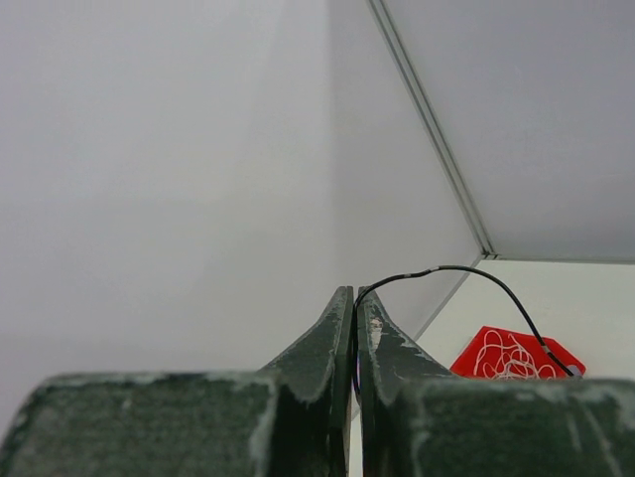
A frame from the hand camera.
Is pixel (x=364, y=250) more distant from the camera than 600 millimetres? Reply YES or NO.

YES

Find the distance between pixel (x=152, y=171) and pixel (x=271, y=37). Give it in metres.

Around 0.347 metres, point to point.

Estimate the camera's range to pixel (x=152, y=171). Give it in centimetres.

70.6 centimetres from the camera.

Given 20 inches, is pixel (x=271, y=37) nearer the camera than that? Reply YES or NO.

NO

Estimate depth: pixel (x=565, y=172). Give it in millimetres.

875 millimetres, roughly.

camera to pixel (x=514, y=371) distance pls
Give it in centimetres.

Roughly 69.6 centimetres from the viewpoint.

